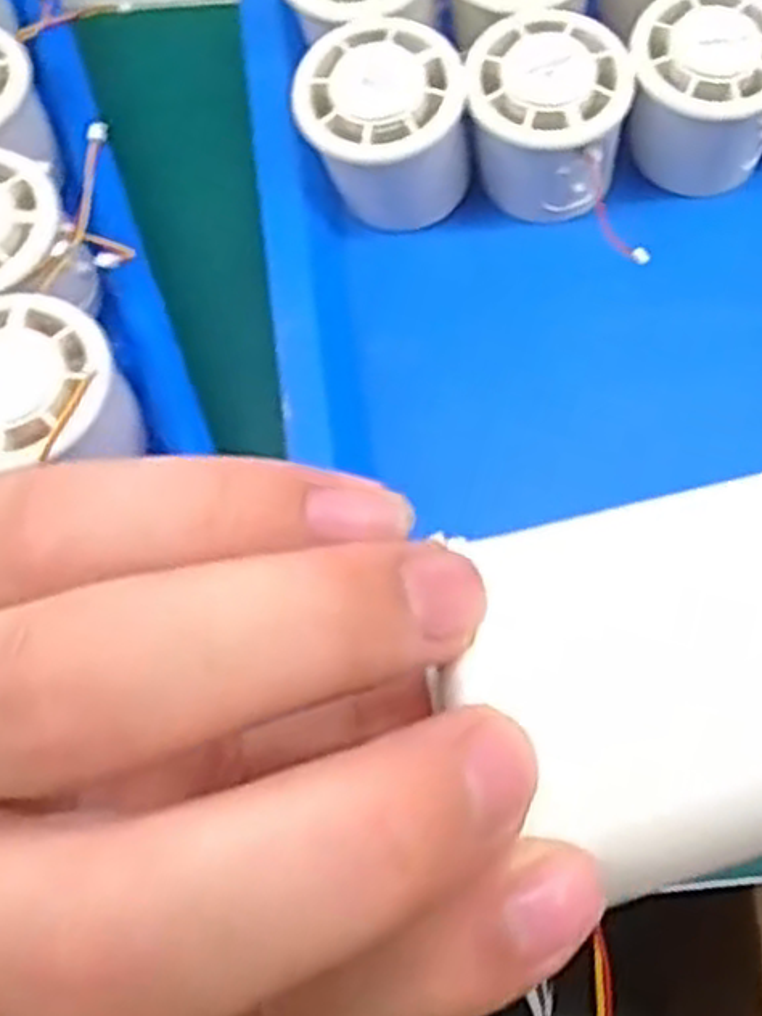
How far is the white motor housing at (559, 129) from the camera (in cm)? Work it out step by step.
Opposite edges: (546, 9), (546, 223)
Actual span ≈ 7.8 cm
Span in pixels = 223 − 9 = 214 px
Focal length ≈ 1060 px
Depth = focal length × actual span ÷ span in pixels = 1060 × 7.8 ÷ 214 = 38.6 cm
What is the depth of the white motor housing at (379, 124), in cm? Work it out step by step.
Opposite edges: (379, 17), (379, 231)
Actual span ≈ 7.6 cm
Span in pixels = 231 − 17 = 214 px
Depth = focal length × actual span ÷ span in pixels = 1060 × 7.6 ÷ 214 = 37.6 cm
